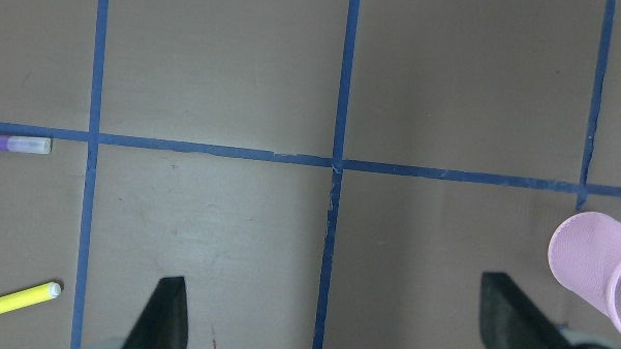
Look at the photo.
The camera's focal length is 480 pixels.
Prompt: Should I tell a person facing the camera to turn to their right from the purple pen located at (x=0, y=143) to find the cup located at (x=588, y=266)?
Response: no

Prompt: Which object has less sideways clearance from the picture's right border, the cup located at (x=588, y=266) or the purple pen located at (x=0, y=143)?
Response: the cup

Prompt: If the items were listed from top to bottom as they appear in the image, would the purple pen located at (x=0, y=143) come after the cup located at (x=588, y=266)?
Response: no

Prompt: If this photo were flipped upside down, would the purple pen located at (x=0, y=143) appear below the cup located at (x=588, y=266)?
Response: yes

